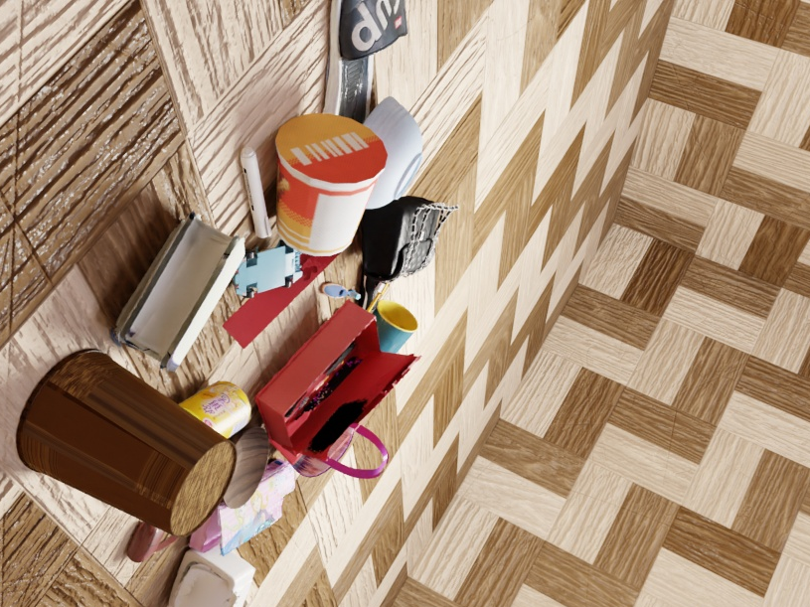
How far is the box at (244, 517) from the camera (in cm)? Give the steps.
Edges: (195, 550), (293, 467)
Actual span ≈ 19.2 cm
Apparent span = √((293 − 195)² + (550 − 467)²) = 128 px
Focal length ≈ 910 px
Distance = focal length × actual span / apparent span = 910 × 19.2 / 128 = 136.5 cm
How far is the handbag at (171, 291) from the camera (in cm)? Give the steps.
Edges: (218, 229), (142, 352)
Actual span ≈ 14.8 cm
Apparent span = √((218 − 142)² + (352 − 229)²) = 145 px
Distance = focal length × actual span / apparent span = 910 × 14.8 / 145 = 92.9 cm
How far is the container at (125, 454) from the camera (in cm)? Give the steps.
Edges: (30, 394), (227, 486)
Actual span ≈ 20.5 cm
Apparent span = √((227 − 30)² + (486 − 394)²) = 217 px
Distance = focal length × actual span / apparent span = 910 × 20.5 / 217 = 86.0 cm
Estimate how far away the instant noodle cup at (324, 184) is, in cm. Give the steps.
Edges: (330, 113), (330, 256)
Actual span ≈ 16.5 cm
Apparent span = 256 − 113 = 143 px
Distance = focal length × actual span / apparent span = 910 × 16.5 / 143 = 105.0 cm
